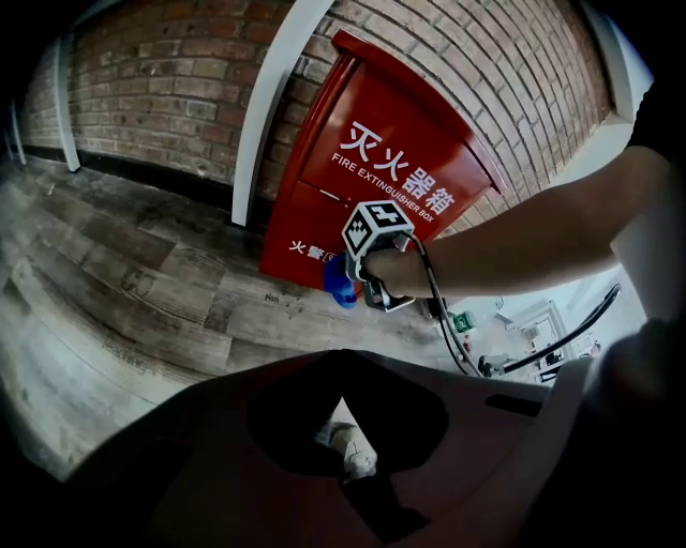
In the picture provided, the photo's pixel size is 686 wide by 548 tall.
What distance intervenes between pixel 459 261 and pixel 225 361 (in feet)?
1.559

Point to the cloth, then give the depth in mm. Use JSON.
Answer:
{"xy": [341, 284], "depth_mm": 368}

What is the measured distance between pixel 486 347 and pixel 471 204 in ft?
3.263

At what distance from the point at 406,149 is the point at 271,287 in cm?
46.6

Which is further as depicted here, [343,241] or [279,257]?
[279,257]

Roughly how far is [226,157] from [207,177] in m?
0.114

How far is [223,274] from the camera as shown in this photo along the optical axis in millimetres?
402

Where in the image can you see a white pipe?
(272, 96)

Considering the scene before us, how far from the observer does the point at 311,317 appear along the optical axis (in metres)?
0.475

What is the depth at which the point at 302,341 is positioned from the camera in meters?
0.423

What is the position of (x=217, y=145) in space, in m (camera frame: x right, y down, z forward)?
(-0.373, -0.381, 0.332)

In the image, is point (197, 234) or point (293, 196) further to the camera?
point (197, 234)

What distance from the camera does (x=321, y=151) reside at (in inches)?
8.23

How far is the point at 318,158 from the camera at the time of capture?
0.218 metres

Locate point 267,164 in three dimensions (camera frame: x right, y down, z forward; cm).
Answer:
(-22.4, -32.6, 40.6)

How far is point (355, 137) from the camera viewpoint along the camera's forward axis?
0.191 m

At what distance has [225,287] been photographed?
1.275 feet

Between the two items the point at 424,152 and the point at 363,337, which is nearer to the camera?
the point at 424,152

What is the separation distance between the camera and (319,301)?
519 millimetres
